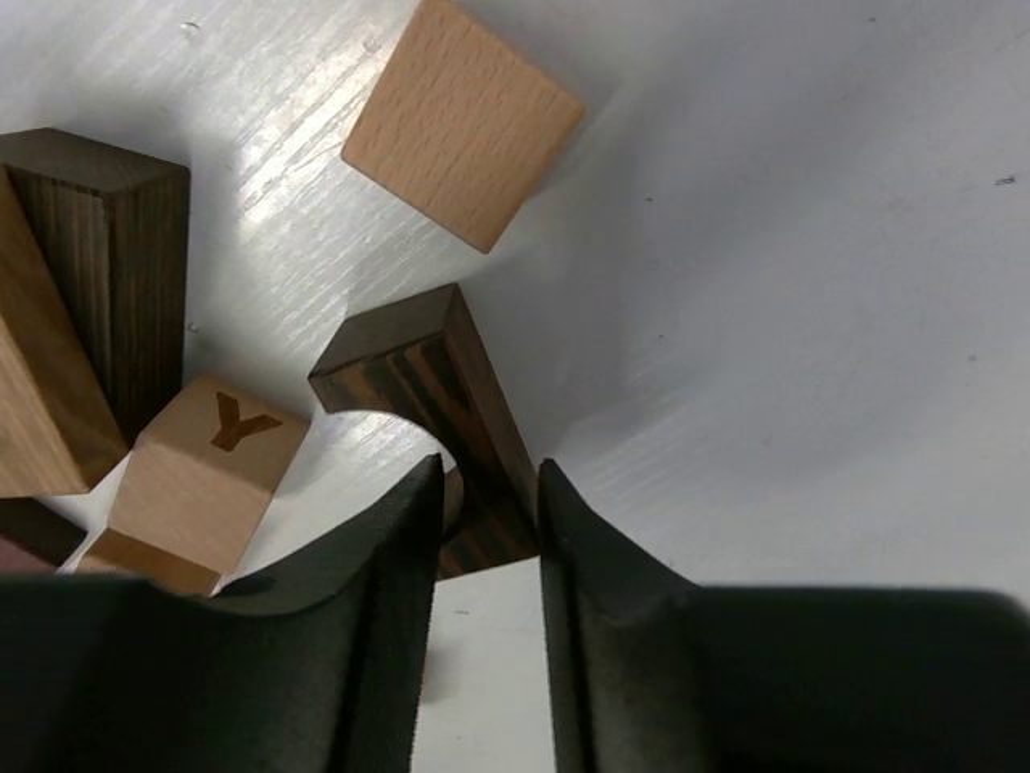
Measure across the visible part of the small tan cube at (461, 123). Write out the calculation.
Real span ~ 2.9 cm
Edge pixels: (383, 71), (539, 176)
Span in the image = sqrt((539 - 383)**2 + (176 - 71)**2) = 188 px
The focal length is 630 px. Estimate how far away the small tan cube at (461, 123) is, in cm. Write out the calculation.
Distance = focal length * real span / span in the image = 630 * 2.9 / 188 = 9.7 cm
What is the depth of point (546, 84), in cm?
9.6
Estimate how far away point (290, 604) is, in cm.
6.2
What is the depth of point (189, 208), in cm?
13.6
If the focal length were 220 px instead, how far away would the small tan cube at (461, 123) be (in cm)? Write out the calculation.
Distance = focal length * real span / span in the image = 220 * 2.9 / 188 = 3.4 cm
